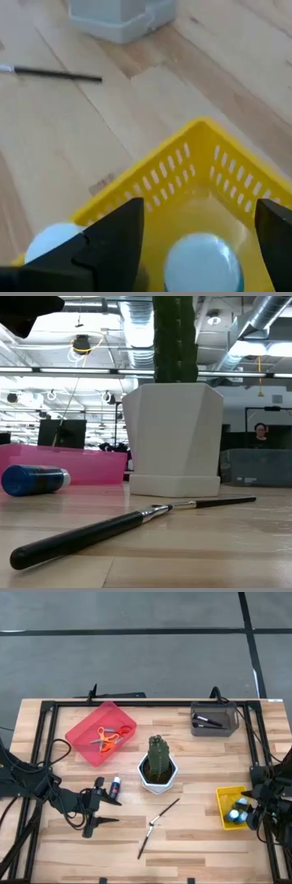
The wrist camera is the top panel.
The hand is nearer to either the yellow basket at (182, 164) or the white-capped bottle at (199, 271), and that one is the white-capped bottle.
